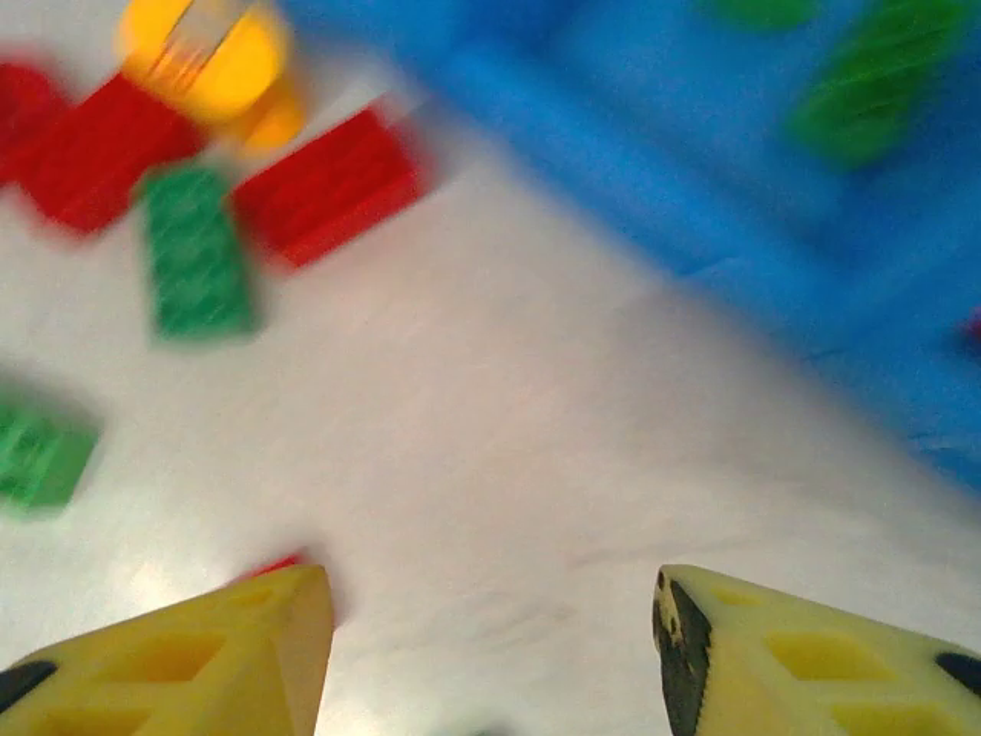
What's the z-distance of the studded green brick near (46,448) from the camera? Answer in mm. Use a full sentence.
The studded green brick near (46,448) has a depth from the camera of 217 millimeters.
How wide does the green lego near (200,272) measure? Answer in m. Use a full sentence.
The true width of the green lego near (200,272) is 0.033 meters.
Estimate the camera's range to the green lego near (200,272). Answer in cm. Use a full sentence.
Measured from the camera, the green lego near (200,272) is 21.5 centimeters away.
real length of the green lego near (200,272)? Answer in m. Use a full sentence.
In real life, the green lego near (200,272) is about 0.065 meters long.
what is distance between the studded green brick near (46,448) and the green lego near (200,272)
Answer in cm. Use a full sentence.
The direct distance between the studded green brick near (46,448) and the green lego near (200,272) works out to 8.6 centimeters.
